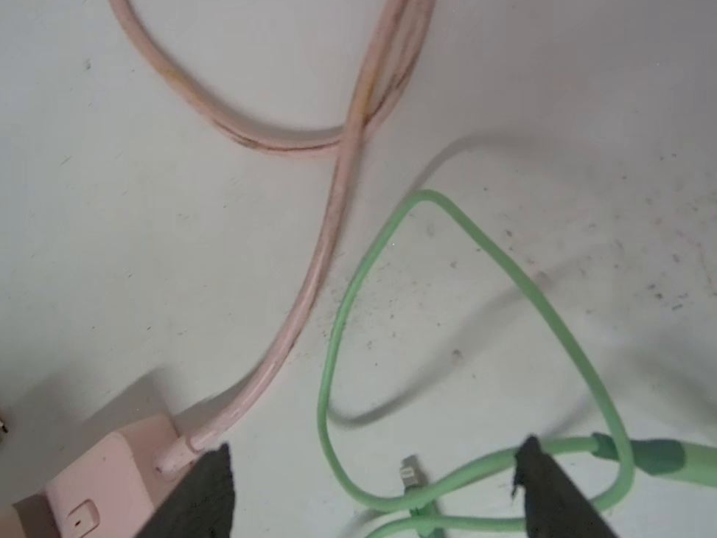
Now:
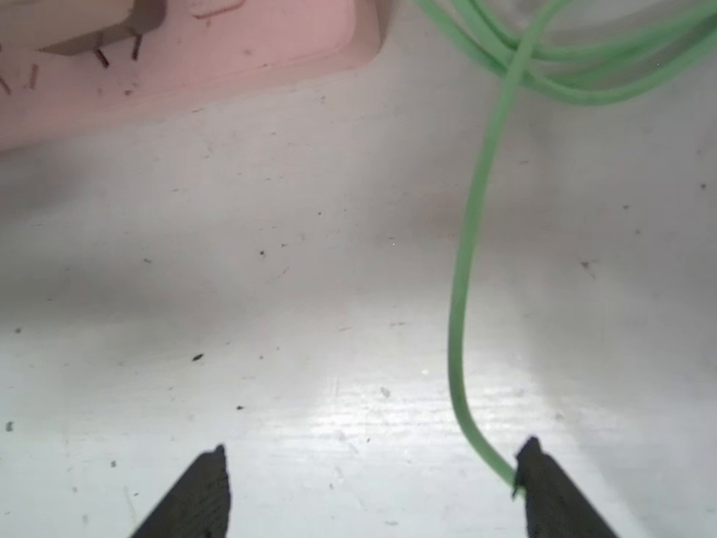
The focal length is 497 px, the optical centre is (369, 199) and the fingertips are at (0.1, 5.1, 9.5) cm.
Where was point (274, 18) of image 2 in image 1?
[116, 528]
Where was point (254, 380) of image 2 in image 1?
out of view
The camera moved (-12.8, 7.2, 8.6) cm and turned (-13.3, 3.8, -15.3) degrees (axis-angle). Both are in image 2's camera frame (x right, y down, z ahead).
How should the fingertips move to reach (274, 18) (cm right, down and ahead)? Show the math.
Same point in image 1: (116, 528)
Lens distortion: small, but non-square pixels can throw off triangulation
Depth by eye: about 13.0 cm
Right of the camera: about -2.5 cm
Down from the camera: about -4.4 cm
Offset = (right, down, depth) - fingertips = (-2.5, -4.4, 13.0) - (0.1, 5.1, 9.5) = (-2.6, -9.5, 3.5) cm
Between the fingers? no
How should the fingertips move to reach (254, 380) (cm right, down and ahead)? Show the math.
Same point in image 1: out of view, so can't triangulate
Depth by eye: about 17.4 cm
Right of the camera: about -4.0 cm
Down from the camera: about 5.9 cm
Offset = (right, down, depth) - fingertips = (-4.0, 5.9, 17.4) - (0.1, 5.1, 9.5) = (-4.1, 0.8, 7.9) cm
Between the fingers? no
